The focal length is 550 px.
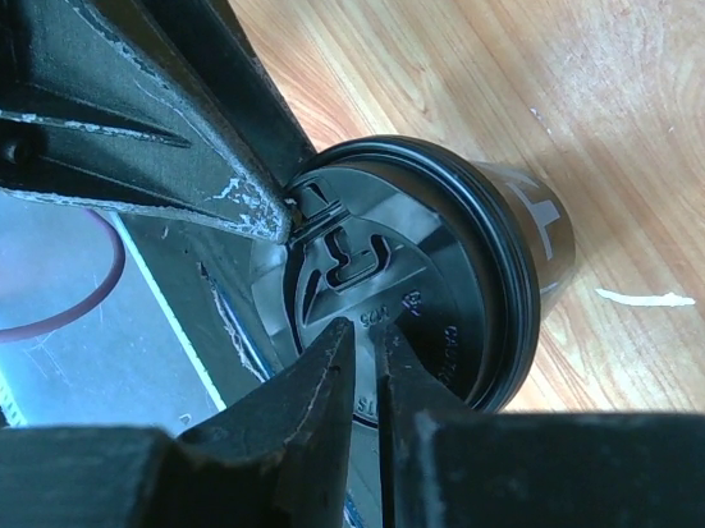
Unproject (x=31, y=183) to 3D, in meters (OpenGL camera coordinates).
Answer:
(-0.083, 0.021, -0.148)

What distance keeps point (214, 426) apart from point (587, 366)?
0.594ft

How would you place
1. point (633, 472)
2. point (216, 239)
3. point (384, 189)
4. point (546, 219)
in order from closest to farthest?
point (633, 472)
point (384, 189)
point (546, 219)
point (216, 239)

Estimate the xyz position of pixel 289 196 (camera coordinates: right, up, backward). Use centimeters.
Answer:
(-1.7, 1.9, -15.3)

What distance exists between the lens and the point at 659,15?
17.7 centimetres

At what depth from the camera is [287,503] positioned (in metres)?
0.073

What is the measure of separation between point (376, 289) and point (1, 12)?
0.106 metres

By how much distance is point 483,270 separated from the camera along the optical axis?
0.418ft

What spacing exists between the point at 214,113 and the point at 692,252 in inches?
6.48

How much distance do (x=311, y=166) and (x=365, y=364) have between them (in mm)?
56

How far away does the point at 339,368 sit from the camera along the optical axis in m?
0.122

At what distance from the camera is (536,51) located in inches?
8.05

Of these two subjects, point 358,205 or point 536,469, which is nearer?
point 536,469

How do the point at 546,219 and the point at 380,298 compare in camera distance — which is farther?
the point at 546,219

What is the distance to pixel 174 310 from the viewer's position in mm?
385

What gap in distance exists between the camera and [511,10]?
207mm

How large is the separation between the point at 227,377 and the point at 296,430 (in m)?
0.299

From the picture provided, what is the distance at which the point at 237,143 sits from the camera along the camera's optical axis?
0.460ft

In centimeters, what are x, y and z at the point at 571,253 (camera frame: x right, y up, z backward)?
(8.3, 0.4, -20.4)

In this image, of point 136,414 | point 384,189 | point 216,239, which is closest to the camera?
point 384,189

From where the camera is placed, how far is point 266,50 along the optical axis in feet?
0.948

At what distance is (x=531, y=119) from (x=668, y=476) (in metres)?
0.200

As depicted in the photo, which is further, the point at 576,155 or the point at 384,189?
the point at 576,155
